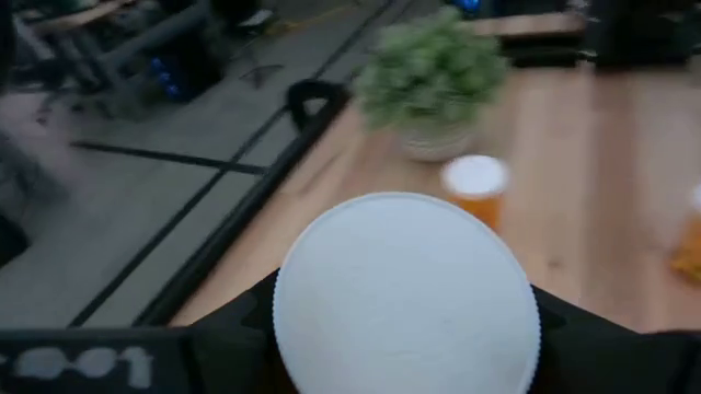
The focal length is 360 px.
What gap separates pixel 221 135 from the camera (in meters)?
2.58

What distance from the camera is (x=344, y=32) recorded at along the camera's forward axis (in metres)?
3.46

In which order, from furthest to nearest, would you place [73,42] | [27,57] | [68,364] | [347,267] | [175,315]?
1. [27,57]
2. [73,42]
3. [175,315]
4. [347,267]
5. [68,364]

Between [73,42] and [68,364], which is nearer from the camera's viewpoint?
[68,364]

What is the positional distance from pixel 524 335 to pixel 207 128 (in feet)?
9.68

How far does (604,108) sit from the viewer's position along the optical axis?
1.272 ft

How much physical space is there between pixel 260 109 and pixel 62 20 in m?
1.56

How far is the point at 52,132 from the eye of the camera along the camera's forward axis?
357.6 cm

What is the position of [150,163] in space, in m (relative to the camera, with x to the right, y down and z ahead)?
(-1.474, -0.270, 2.563)

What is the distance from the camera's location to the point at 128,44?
2.78 meters

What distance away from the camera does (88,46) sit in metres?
2.69

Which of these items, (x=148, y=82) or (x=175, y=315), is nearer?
(x=175, y=315)

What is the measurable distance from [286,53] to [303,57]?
32.6 centimetres

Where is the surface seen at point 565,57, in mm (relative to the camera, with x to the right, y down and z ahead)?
(282, -190, 466)

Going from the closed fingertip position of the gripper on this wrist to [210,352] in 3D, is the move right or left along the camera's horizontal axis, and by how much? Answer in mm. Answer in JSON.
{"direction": "left", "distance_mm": 27}

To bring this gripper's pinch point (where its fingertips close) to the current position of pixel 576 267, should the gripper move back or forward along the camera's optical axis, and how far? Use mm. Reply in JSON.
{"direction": "forward", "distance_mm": 159}

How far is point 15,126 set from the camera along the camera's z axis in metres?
3.58

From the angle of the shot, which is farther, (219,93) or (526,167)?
(219,93)

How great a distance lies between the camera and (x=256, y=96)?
9.511ft

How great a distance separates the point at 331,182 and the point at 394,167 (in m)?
0.08

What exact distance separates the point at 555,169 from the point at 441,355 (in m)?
0.35

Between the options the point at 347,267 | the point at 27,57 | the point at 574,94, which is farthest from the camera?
the point at 27,57

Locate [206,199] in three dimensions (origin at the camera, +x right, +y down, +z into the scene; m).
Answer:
(-0.849, -0.005, 2.046)

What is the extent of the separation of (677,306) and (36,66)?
4373mm

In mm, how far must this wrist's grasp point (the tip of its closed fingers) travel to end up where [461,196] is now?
173

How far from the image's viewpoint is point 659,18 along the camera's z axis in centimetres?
39.4

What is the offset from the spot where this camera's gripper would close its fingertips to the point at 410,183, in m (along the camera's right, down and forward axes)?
(0.051, -0.038, 0.273)
